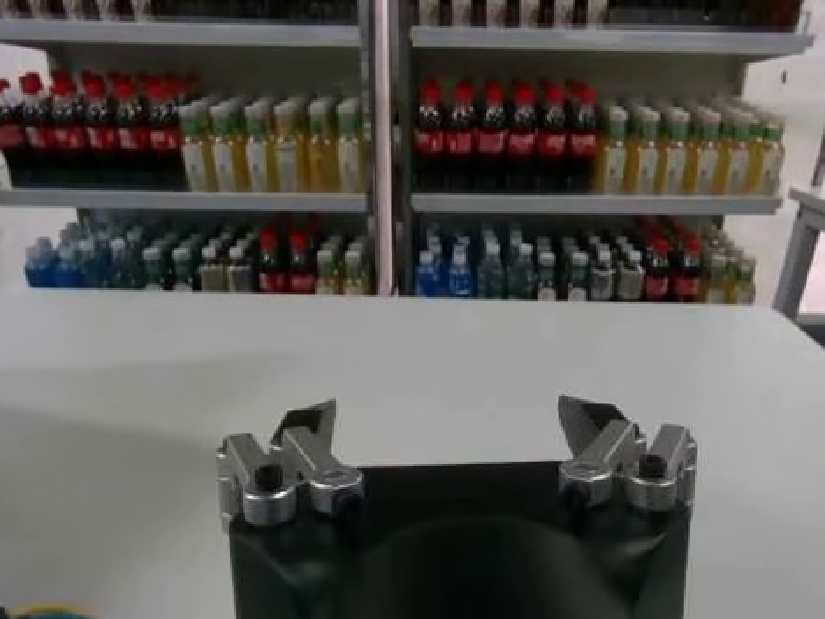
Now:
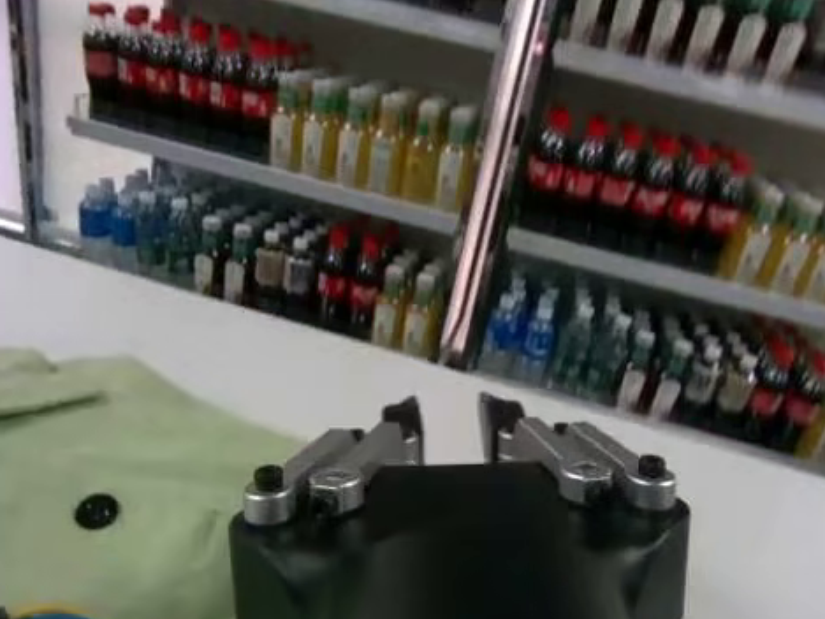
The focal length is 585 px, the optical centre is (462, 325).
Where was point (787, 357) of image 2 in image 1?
[663, 245]
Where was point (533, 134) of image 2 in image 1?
[413, 109]
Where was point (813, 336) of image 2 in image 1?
[689, 223]
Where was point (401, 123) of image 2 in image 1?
[297, 127]
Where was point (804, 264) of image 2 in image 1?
[657, 166]
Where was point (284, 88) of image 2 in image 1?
[185, 119]
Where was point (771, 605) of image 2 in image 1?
[569, 362]
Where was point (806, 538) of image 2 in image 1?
[601, 331]
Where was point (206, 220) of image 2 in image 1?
[146, 253]
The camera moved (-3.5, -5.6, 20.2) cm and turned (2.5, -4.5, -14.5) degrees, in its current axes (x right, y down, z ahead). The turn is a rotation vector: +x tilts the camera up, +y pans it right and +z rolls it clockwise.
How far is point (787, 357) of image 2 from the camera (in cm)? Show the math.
Same point in image 1: (663, 245)
Lens distortion: small
With the camera's turn undone = (663, 245) rotated by (-2.5, 4.5, 14.5) degrees = (726, 329)
Shift in x = 726 - 787 = -61 px
Pixels from centre = 726 - 462 = 264 px
Depth = (focal length * move right - pixels from centre * move ahead) / shift = (585 * (-3.5) - 264 * 20.2) / (-61) = (-2047.5 - 5332.8) / (-61) = -7380.3 / (-61) = 121.0 cm
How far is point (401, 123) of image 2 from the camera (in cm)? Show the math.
Same point in image 1: (297, 127)
Lens distortion: small
With the camera's turn undone = (297, 127) rotated by (-2.5, 4.5, 14.5) degrees = (397, 130)
Shift in y = 130 - 123 = 7 px, too small to triangulate
Depth by eye ~ 119.3 cm
